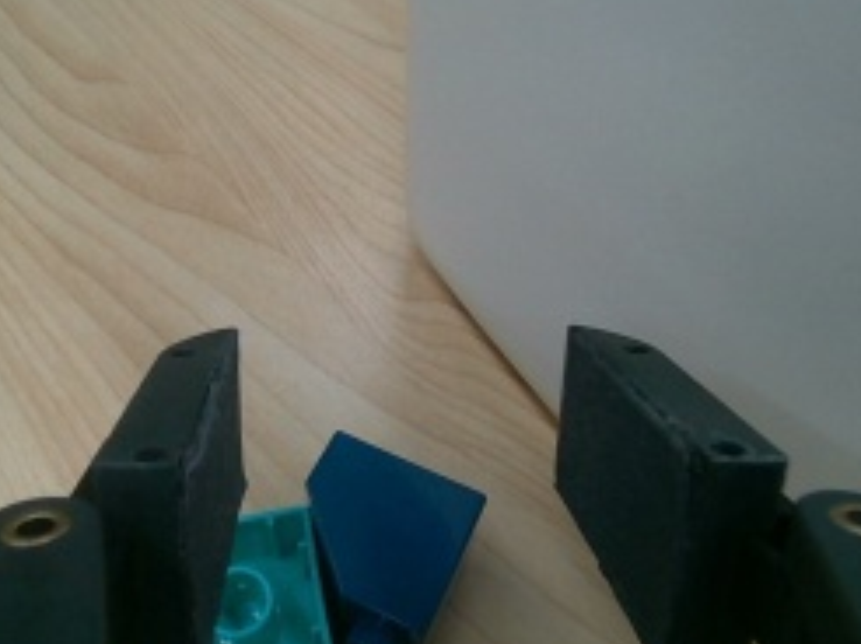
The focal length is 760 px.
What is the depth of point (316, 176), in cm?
24.3
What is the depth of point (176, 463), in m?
0.070
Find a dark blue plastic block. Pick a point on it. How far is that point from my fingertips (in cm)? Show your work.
Where the fingertips would meet: at (398, 377), depth: about 11.2 cm
Dark blue plastic block: at (393, 512), depth: about 13.9 cm
Forward = object depth - fingertip depth = 13.9 - 11.2 = 2.7 cm
Right of the fingertips: about 0.1 cm
Down from the fingertips: about 2.6 cm
Total distance = sqrt(forward^2 + right^2 + down^2) = sqrt(2.7^2 + 0.1^2 + 2.6^2) = 3.7 cm
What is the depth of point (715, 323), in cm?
11.3
